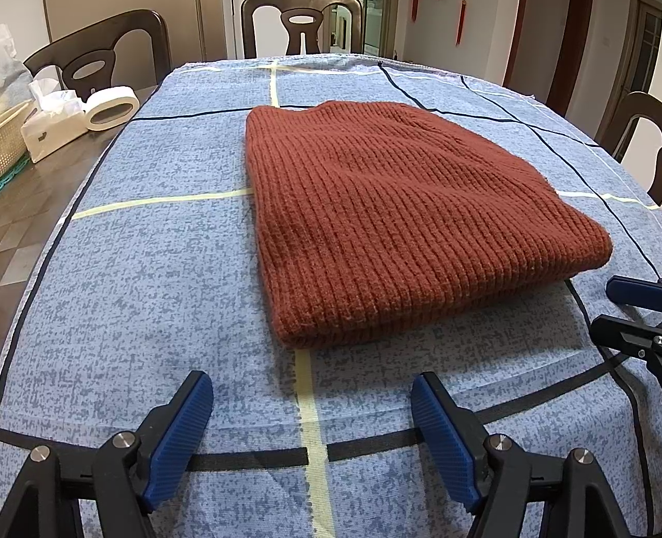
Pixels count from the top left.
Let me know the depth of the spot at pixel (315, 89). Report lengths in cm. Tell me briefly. That's 35.5 centimeters.
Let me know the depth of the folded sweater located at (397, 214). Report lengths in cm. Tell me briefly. That's 13.6 centimeters.
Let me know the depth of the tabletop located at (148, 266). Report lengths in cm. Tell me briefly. That's 14.7 centimeters.
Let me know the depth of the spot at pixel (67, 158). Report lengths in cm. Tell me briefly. That's 27.7 centimeters.
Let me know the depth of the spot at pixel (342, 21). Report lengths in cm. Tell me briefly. That's 379.7 centimeters.
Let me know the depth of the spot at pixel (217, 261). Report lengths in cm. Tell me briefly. That's 15.4 centimeters.
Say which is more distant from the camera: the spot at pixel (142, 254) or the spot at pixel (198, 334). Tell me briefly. The spot at pixel (142, 254), I'd say.
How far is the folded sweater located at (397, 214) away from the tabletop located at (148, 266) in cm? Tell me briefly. Approximately 12.6 centimeters.
